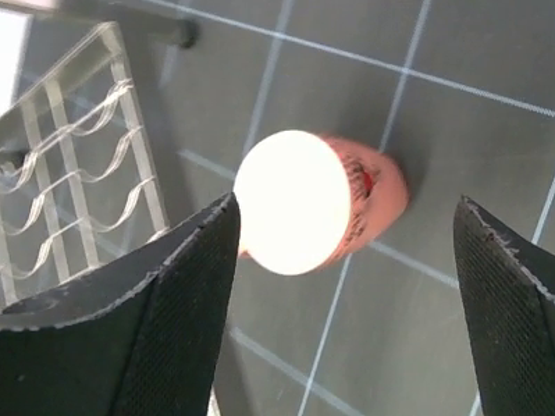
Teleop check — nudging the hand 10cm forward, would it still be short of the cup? no
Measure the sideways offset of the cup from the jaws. Looks like 1.6cm to the left.
